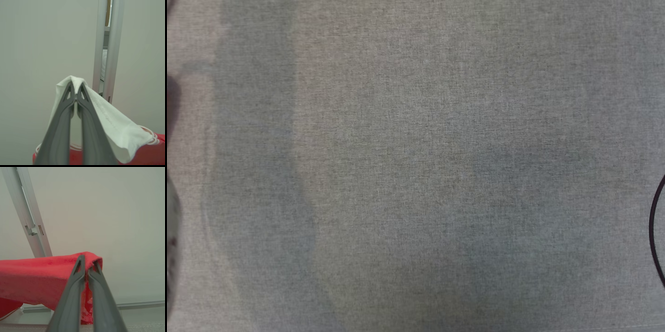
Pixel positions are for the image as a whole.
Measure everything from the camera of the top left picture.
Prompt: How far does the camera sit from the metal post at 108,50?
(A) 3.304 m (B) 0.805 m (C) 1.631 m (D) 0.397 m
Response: D

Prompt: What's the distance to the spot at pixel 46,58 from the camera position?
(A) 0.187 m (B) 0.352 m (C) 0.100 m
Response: B

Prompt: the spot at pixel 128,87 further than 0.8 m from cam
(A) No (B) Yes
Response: A

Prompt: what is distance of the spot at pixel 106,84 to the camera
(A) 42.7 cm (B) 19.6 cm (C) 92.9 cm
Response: A

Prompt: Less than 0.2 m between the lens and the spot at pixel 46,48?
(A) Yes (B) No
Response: B

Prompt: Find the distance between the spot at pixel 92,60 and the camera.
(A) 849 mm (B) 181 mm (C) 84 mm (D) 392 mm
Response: D

